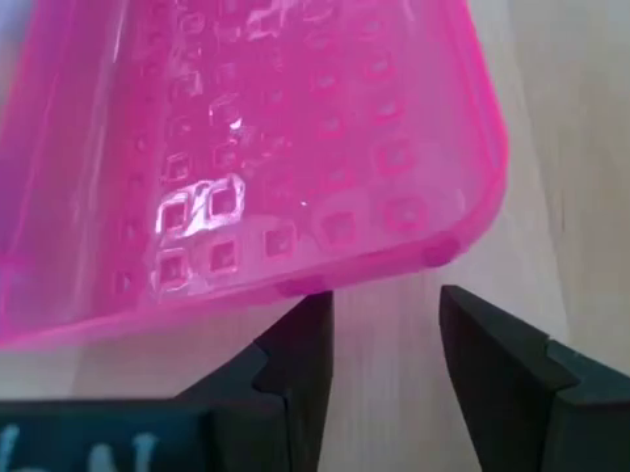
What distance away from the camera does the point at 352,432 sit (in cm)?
11.5

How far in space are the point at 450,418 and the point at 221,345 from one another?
0.070m

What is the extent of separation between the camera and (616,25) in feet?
0.520

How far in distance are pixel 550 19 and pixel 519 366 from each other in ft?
0.530

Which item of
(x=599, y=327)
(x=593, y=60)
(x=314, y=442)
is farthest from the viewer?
(x=593, y=60)

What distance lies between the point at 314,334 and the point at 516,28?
15.9 cm

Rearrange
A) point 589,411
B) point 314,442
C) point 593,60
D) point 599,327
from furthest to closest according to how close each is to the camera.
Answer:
point 593,60
point 599,327
point 314,442
point 589,411

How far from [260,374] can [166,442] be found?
1.08 inches

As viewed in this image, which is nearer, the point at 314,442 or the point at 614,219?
the point at 314,442

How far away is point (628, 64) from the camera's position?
150 mm

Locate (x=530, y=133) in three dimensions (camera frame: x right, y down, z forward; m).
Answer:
(0.077, -0.037, 0.144)

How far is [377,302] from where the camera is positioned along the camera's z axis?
129mm

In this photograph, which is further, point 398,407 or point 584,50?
point 584,50

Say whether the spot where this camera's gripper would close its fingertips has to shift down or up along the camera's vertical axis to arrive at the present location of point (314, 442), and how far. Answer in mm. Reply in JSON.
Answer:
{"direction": "down", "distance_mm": 19}

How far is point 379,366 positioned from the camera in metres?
0.121

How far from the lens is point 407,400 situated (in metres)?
0.116

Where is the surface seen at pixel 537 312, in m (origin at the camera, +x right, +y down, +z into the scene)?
(0.066, 0.023, 0.119)

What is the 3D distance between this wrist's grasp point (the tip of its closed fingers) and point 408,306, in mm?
21

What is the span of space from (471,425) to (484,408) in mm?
10

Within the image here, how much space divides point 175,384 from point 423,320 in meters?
0.077

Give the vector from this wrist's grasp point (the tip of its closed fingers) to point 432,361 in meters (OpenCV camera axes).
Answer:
(0.013, 0.018, 0.011)

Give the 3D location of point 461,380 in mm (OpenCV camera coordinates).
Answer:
(34, 34, 96)

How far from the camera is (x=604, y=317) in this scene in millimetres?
115

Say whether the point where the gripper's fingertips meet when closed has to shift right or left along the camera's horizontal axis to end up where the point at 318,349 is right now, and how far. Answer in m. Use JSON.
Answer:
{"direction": "left", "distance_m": 0.021}

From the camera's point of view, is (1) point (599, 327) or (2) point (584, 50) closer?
(1) point (599, 327)

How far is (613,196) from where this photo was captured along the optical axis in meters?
0.130

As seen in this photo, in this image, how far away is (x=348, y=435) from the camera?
4.51 inches
